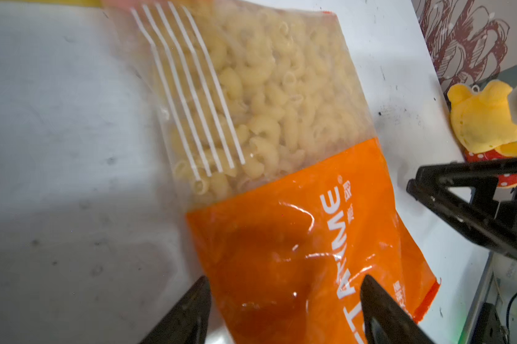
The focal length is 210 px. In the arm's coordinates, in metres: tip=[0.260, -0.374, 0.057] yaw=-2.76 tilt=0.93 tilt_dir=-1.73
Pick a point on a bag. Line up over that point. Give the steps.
Bag: at (247, 70)
Going straight down, the gripper lands at: (274, 280)
Offset right in the picture ≈ -0.021 m
Offset up in the picture ≈ 0.102 m
Picture right, in the arm's axes = (cos(yaw), sin(yaw)) = (cos(-2.76), sin(-2.76)) = (-0.928, -0.372)
Picture up, in the arm's axes = (-sin(yaw), cos(yaw)) = (0.372, -0.928)
Move = offset right × picture right + offset up × picture up = -0.021 × (-0.928, -0.372) + 0.102 × (0.372, -0.928) = (0.057, -0.087) m
Goal = tip + move = (0.260, -0.374) + (0.057, -0.087) = (0.317, -0.461) m
Distance to move = √(0.057² + (-0.087)²) = 0.104 m
Lined up before moving (within 0.02 m)? 0.104 ≥ 0.02, so no
